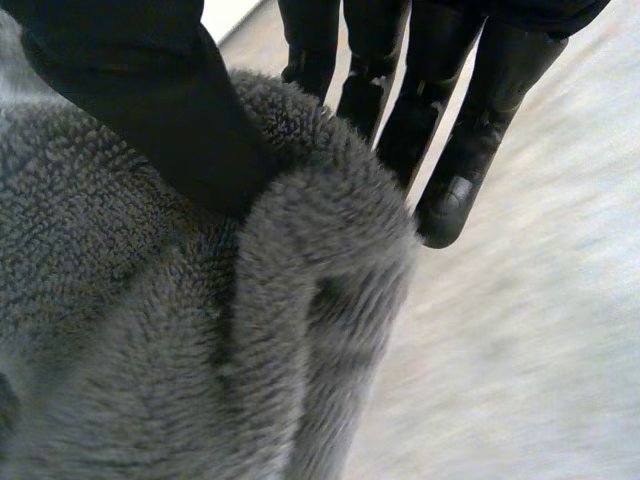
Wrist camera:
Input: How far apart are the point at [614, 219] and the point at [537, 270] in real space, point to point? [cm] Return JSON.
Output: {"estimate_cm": 11.7}
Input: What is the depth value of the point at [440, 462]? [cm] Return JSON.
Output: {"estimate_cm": 50.9}
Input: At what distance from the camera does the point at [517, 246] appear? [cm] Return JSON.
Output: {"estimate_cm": 54.8}
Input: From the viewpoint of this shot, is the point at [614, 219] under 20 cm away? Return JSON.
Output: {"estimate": false}
